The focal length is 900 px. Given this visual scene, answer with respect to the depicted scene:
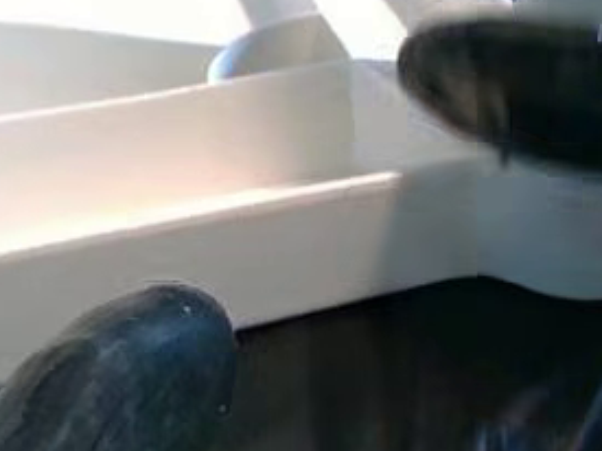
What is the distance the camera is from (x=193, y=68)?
0.233 m

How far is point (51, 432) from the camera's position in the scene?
0.228 feet

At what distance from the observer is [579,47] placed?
0.157 meters

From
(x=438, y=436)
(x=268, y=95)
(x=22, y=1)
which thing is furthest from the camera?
(x=22, y=1)

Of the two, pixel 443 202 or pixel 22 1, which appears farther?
pixel 22 1

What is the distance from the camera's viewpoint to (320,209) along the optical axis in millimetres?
187

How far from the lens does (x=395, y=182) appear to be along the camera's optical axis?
18.9cm

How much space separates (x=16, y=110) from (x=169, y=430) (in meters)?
0.172

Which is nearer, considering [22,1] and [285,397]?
[285,397]

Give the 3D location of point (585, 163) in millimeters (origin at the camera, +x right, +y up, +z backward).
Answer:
(55, 12, -165)

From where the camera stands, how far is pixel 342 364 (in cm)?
18.9

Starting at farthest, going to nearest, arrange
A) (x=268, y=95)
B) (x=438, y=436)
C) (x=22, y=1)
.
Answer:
1. (x=22, y=1)
2. (x=268, y=95)
3. (x=438, y=436)

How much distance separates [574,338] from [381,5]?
0.506 ft

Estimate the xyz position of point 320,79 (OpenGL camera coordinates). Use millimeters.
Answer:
(5, 35, -217)

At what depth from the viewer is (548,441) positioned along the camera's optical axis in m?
0.170

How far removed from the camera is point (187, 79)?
23.2cm

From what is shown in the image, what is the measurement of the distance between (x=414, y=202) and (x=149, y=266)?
0.057 m

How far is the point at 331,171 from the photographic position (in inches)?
8.74

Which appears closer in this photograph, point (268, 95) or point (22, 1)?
point (268, 95)

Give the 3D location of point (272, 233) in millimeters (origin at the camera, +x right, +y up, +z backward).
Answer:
(-5, -2, -186)

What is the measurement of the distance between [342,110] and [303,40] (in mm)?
30

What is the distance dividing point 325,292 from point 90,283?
0.049m
